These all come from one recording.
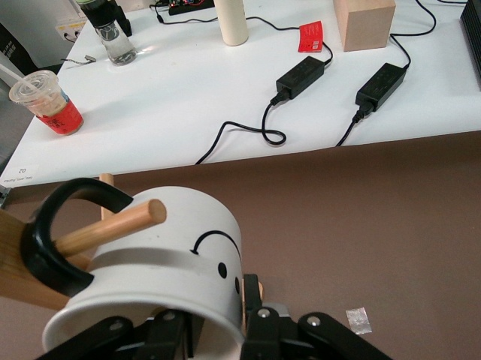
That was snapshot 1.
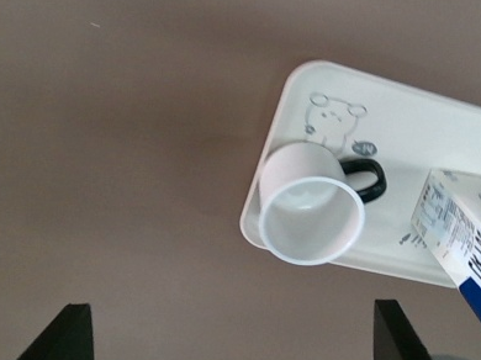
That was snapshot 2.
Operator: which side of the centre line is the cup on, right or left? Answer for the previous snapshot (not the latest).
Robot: left
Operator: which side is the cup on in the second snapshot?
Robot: right
